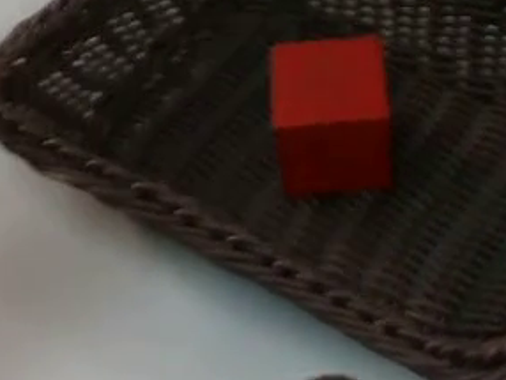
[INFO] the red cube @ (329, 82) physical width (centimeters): 5
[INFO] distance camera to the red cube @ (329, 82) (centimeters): 47
